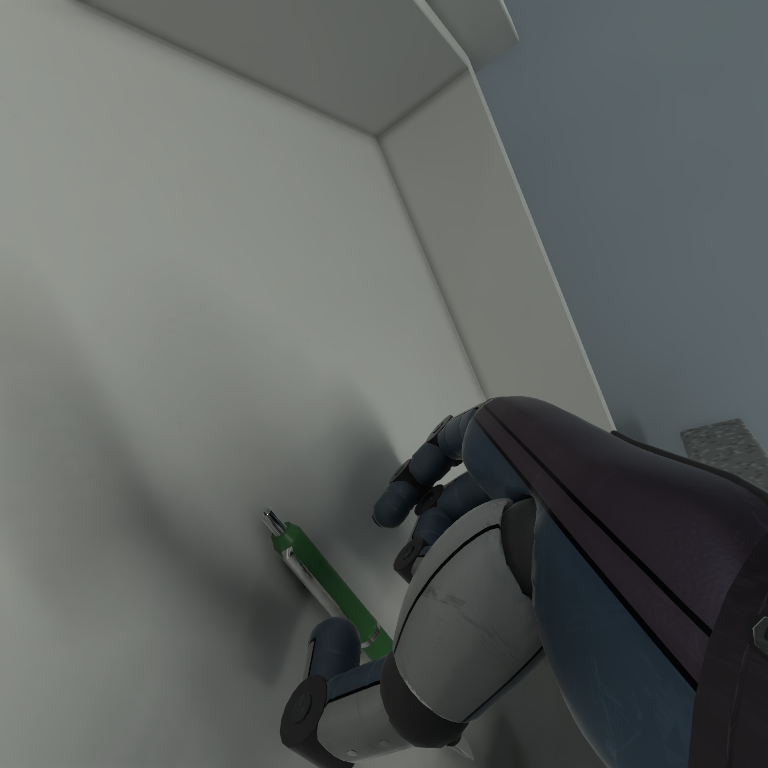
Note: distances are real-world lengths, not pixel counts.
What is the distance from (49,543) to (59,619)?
15mm

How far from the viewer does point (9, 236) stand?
4.17 inches

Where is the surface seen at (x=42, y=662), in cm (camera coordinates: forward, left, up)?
(8.7, 6.7, -5.4)

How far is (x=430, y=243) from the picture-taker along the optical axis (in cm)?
32.4

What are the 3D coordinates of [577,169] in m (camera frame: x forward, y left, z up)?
(0.366, -0.160, 0.177)

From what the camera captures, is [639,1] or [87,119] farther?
[639,1]

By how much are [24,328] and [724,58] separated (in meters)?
0.438

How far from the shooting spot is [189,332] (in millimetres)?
139

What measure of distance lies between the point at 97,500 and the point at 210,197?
11.5 cm

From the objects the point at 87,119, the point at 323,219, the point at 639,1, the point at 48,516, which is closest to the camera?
the point at 48,516

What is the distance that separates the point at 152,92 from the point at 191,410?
0.386 feet

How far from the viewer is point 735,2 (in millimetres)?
300

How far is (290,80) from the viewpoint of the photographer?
223 mm

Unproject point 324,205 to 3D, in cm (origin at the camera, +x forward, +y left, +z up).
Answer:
(23.2, 3.1, 9.3)

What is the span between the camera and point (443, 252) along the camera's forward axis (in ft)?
1.053

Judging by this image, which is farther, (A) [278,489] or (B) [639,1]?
(B) [639,1]

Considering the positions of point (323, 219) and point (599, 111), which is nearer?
point (323, 219)

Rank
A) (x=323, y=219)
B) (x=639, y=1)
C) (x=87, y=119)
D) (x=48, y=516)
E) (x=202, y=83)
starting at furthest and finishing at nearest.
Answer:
(x=639, y=1) → (x=323, y=219) → (x=202, y=83) → (x=87, y=119) → (x=48, y=516)

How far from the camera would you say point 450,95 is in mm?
292

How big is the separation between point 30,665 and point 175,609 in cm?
3.0

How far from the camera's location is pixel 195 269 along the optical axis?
14.9cm

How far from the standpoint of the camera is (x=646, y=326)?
1.227ft

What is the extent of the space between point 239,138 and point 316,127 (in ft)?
0.254
